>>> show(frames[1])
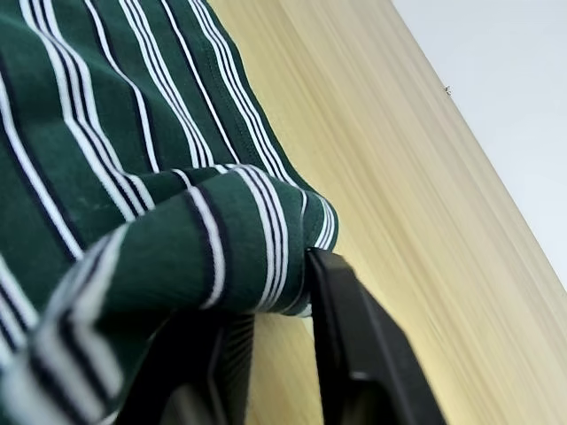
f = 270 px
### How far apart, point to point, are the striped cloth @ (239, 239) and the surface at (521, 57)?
The segment joining the striped cloth @ (239, 239) and the surface at (521, 57) has a length of 64 cm.

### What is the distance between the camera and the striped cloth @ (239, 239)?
The distance from the camera to the striped cloth @ (239, 239) comes out to 7 cm.

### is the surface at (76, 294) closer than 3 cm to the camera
no

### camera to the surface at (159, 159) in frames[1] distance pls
Along the camera's viewing axis, the surface at (159, 159) in frames[1] is 10 cm out.

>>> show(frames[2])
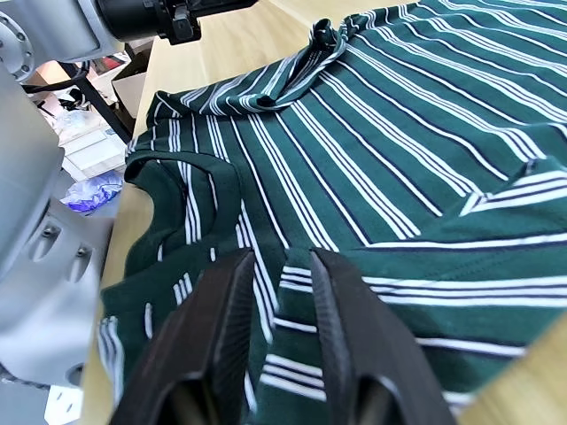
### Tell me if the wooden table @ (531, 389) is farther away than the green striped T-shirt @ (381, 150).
no

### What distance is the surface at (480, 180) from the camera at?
The camera sees the surface at (480, 180) at a depth of 13 cm.

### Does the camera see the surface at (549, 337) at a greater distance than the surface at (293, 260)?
no

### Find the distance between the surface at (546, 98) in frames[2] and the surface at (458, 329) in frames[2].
The surface at (458, 329) in frames[2] lies at a distance from the surface at (546, 98) in frames[2] of about 15 cm.

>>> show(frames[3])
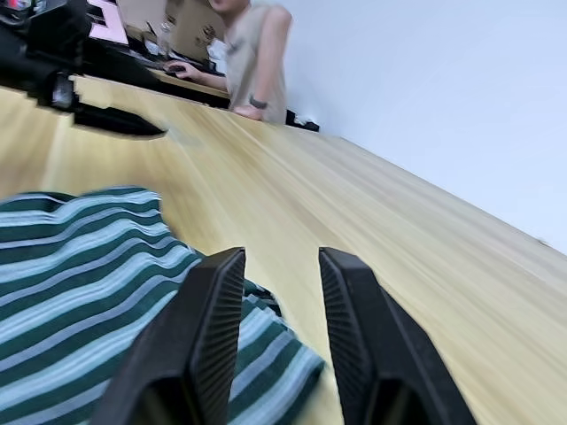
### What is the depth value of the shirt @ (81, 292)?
In this image, the depth of the shirt @ (81, 292) is roughly 16 cm.

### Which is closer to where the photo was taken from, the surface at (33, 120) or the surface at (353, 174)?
Comparing the surface at (33, 120) and the surface at (353, 174), the smaller distance from the camera belongs to the surface at (33, 120).

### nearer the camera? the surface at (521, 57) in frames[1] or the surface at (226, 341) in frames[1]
For the surface at (521, 57) in frames[1] versus the surface at (226, 341) in frames[1], closer to the camera is the surface at (226, 341) in frames[1].

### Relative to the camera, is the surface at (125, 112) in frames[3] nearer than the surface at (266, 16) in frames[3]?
yes

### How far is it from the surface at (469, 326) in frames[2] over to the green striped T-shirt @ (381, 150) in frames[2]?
Straight-line distance, the surface at (469, 326) in frames[2] to the green striped T-shirt @ (381, 150) in frames[2]: 11 cm.

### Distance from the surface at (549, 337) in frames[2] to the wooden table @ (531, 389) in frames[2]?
The vector from the wooden table @ (531, 389) in frames[2] to the surface at (549, 337) in frames[2] has a length of 2 cm.

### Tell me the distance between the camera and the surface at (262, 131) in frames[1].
The depth of the surface at (262, 131) in frames[1] is 15 cm.

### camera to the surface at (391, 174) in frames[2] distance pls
From the lens, the surface at (391, 174) in frames[2] is about 15 cm away.

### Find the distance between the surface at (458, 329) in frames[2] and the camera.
The distance from the camera to the surface at (458, 329) in frames[2] comes out to 9 cm.

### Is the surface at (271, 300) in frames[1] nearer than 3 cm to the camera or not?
no

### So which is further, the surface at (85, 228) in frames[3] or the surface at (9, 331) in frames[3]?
When the surface at (85, 228) in frames[3] and the surface at (9, 331) in frames[3] are compared by camera distance, the farther is the surface at (85, 228) in frames[3].

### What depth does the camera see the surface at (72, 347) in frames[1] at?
Measured from the camera, the surface at (72, 347) in frames[1] is 6 cm away.

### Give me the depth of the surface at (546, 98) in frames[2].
From the look of it, the surface at (546, 98) in frames[2] is 15 cm from the camera.

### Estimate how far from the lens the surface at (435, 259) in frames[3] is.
The image puts the surface at (435, 259) in frames[3] at a depth of 36 cm.

